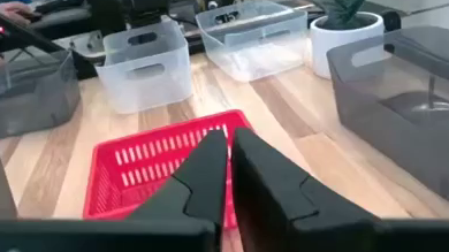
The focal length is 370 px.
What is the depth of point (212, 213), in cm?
6.1
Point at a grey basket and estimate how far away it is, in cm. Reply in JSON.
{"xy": [16, 98], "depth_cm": 56.8}
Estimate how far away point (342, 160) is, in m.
0.373
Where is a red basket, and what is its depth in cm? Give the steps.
Position in the image: (136, 160)
Edge pixels: (86, 197), (215, 114)
Apparent size = sqrt((215 - 86)**2 + (197 - 114)**2) = 153 px
Physical size ~ 15.2 cm
Distance from the camera = focal length * physical size / apparent size = 370 * 15.2 / 153 = 36.8 cm
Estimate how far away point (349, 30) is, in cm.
50.9
